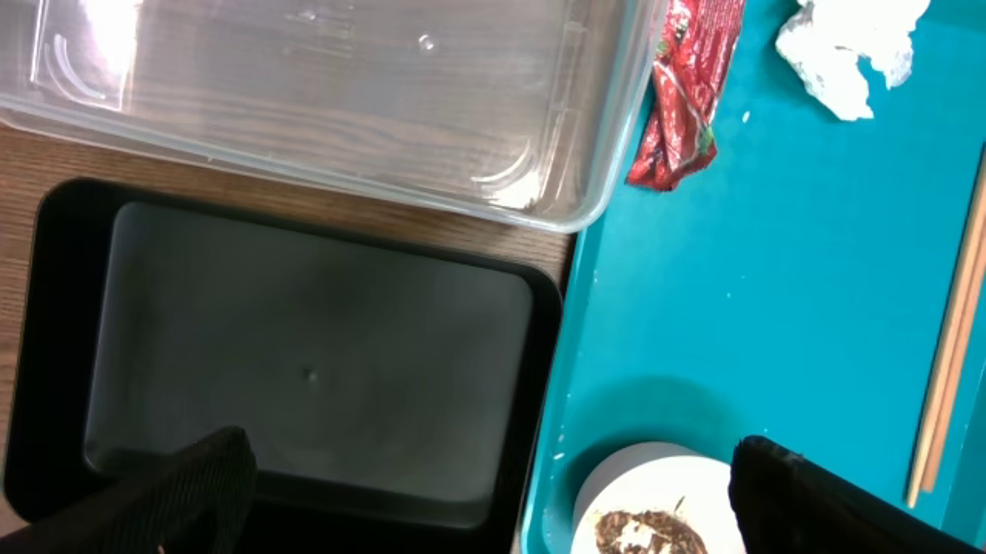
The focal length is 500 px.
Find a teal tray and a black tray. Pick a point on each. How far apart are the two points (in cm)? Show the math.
Teal tray: at (771, 277), depth ≈ 31.2 cm
Black tray: at (308, 354), depth ≈ 30.4 cm
Difference in the image plane ≈ 29.0 cm
Depth difference = 31.2 - 30.4 = 0.8 cm
Total distance = √(difference in the image plane² + depth difference²) = √(29.0² + 0.8²) = 29.0 cm
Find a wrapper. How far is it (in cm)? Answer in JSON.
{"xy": [677, 93], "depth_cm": 27.9}
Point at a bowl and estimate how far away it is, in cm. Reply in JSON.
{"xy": [618, 485], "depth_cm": 28.8}
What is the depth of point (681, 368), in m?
0.315
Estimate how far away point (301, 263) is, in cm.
29.8
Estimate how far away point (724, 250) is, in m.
0.309
